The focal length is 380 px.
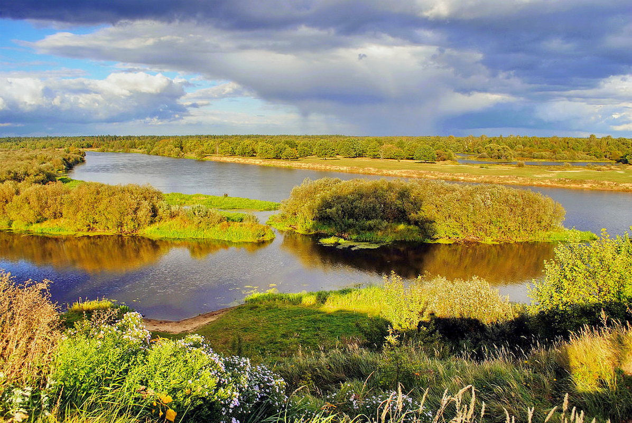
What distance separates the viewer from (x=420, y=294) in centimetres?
1449

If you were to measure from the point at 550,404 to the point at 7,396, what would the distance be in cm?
735

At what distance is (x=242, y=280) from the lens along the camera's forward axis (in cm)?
2625

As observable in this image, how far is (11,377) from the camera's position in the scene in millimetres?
4223

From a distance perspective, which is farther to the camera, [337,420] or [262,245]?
[262,245]

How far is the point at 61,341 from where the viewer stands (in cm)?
550

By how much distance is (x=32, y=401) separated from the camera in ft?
13.5

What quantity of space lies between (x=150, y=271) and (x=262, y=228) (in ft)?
40.2

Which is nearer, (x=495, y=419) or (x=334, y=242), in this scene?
(x=495, y=419)

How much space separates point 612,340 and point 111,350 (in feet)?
30.3

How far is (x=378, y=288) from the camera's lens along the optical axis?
77.7 feet

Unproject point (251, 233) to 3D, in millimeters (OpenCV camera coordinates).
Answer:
(-6166, 2081, 36406)

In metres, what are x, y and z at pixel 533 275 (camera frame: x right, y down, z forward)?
(15.60, 4.63, 27.20)

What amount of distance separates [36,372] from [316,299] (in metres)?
18.1

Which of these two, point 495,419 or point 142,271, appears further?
point 142,271

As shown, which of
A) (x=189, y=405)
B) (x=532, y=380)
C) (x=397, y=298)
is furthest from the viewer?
(x=397, y=298)

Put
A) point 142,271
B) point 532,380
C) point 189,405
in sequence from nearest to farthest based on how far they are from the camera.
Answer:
1. point 189,405
2. point 532,380
3. point 142,271

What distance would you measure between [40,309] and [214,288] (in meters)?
18.9

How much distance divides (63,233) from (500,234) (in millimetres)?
43058

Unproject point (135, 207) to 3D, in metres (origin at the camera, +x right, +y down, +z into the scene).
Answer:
(-18.49, -0.43, 38.72)

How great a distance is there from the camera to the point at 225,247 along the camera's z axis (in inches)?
1347

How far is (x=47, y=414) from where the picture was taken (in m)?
3.89

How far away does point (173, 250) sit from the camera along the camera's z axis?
33250mm
